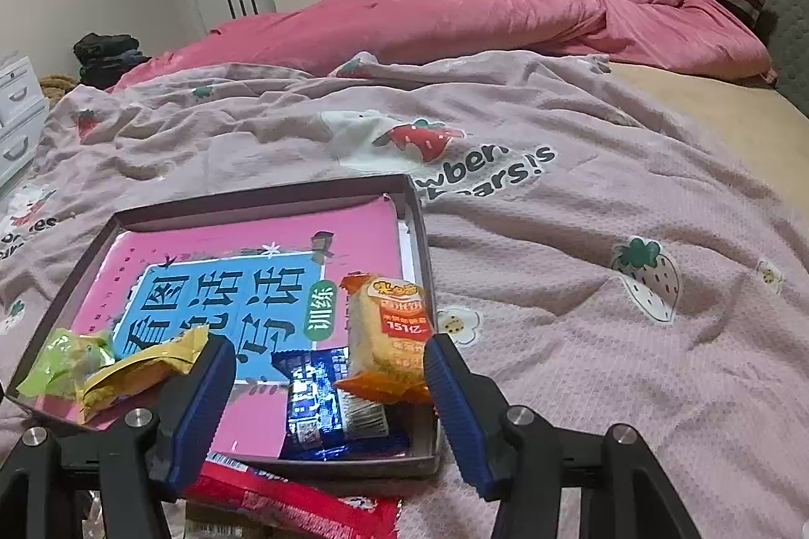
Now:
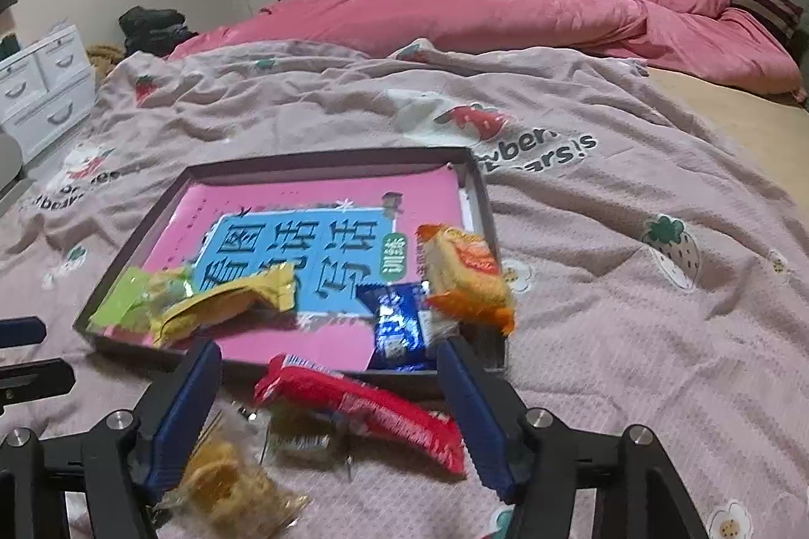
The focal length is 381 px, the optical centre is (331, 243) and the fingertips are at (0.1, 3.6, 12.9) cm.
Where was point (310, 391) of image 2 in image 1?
[209, 488]
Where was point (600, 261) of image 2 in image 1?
[561, 298]
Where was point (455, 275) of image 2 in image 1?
[374, 348]
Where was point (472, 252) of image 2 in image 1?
[400, 311]
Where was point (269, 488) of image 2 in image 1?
out of view
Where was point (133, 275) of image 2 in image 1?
[61, 336]
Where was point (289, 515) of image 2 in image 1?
out of view
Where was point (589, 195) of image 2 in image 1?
[546, 220]
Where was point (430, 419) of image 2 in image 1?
[352, 510]
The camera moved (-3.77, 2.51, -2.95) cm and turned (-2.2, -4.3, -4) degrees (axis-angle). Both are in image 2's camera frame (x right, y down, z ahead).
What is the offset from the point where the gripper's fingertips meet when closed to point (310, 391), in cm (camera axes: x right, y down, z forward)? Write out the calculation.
Same point in image 1: (209, 488)
Lens distortion: too large to triangulate
Depth ~ 16.4 cm
Right of the camera ~ -1.0 cm
Down from the camera ~ 6.8 cm
Offset = (right, down, depth) - fingertips = (-1.0, 6.8, 16.4) - (0.1, 3.6, 12.9) = (-1.1, 3.2, 3.5) cm
Between the fingers? no
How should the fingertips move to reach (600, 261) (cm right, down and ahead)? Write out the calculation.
Same point in image 1: (561, 298)
Lens distortion: too large to triangulate
Depth ~ 23.1 cm
Right of the camera ~ 20.0 cm
Down from the camera ~ 1.4 cm
Offset = (right, down, depth) - fingertips = (20.0, 1.4, 23.1) - (0.1, 3.6, 12.9) = (19.9, -2.2, 10.2) cm
Between the fingers? no
